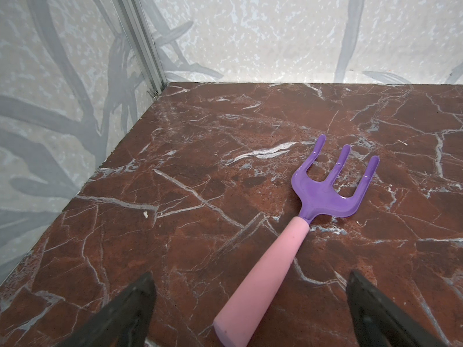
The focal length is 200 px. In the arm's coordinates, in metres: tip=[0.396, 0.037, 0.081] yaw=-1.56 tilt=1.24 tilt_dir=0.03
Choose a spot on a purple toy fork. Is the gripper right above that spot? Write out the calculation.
Purple toy fork: pixel (238, 318)
Going straight down, the gripper lands at: (252, 312)
Error right in the picture ≈ -0.009 m
Error up in the picture ≈ -0.003 m
Picture right, in the arm's axes = (cos(yaw), sin(yaw)) = (cos(-1.56), sin(-1.56)) = (0.011, -1.000)
Picture up, in the arm's axes = (-sin(yaw), cos(yaw)) = (1.000, 0.011)
Move = error right × picture right + error up × picture up = -0.009 × (0.011, -1.000) + (-0.003) × (1.000, 0.011) = (-0.003, 0.009) m
New position = tip + move = (0.396, 0.037) + (-0.003, 0.009) = (0.393, 0.046) m
Length of the move = √((-0.003)² + 0.009²) = 0.009 m
Lined up (within 0.02 m)? 0.009 < 0.02, so yes
